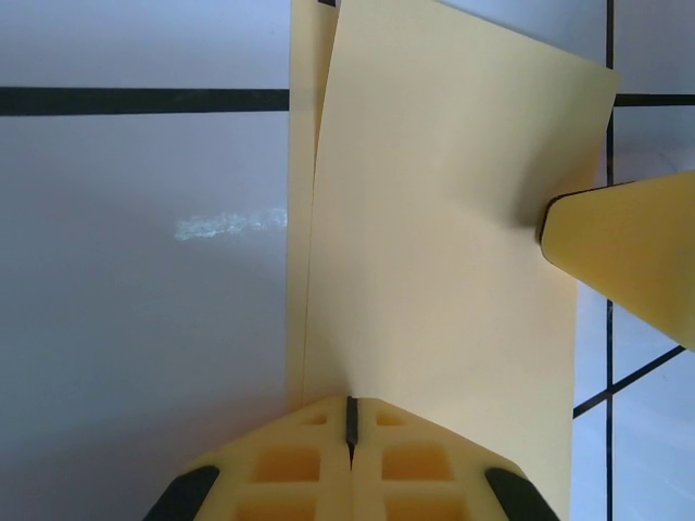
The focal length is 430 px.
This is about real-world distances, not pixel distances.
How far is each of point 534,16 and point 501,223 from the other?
0.055 m

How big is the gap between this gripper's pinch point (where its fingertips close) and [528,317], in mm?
59

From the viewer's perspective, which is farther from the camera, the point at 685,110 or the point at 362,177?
the point at 685,110

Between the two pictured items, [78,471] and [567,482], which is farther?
[567,482]

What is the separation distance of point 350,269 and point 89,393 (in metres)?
0.051

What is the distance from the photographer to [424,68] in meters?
0.092

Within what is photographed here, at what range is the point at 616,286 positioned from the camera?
86mm

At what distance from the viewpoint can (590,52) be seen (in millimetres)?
125

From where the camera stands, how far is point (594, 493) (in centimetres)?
15.1

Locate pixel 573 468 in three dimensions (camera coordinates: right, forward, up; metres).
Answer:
(0.077, 0.143, -0.069)

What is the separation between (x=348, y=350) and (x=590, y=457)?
0.113 meters

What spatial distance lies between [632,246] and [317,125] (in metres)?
0.066

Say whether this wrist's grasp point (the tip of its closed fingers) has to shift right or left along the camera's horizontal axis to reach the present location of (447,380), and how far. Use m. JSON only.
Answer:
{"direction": "right", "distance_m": 0.024}

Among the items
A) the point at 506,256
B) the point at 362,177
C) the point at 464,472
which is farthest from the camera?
the point at 506,256

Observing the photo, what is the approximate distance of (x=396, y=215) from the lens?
93 millimetres

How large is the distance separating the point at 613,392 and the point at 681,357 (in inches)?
2.04

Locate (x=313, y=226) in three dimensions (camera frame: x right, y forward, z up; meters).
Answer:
(-0.006, 0.084, 0.007)

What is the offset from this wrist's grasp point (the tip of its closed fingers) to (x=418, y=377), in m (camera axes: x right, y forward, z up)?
(0.016, 0.008, 0.007)

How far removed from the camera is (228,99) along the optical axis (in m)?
0.074

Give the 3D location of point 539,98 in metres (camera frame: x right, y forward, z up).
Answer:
(0.051, 0.112, 0.043)

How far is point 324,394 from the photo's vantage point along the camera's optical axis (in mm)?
89

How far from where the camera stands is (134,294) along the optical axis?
70 millimetres

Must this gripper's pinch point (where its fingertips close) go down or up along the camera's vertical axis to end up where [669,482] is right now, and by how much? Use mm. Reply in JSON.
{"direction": "down", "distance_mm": 60}

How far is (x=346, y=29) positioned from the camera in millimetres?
83

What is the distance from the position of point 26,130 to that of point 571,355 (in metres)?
0.146

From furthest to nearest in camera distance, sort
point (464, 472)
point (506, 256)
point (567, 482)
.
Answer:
point (567, 482)
point (506, 256)
point (464, 472)

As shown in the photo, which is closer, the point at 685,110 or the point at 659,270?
the point at 659,270
